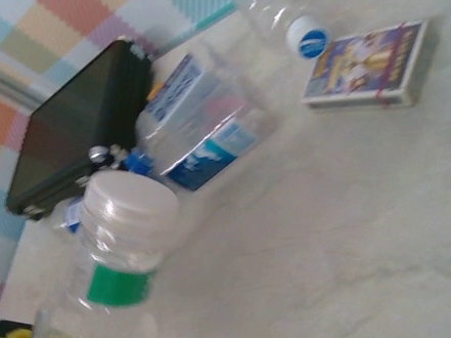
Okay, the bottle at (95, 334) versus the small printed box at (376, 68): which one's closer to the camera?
bottle
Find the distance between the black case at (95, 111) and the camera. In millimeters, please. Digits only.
523
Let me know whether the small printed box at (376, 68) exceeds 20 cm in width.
No.
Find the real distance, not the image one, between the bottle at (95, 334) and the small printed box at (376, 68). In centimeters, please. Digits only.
26.8
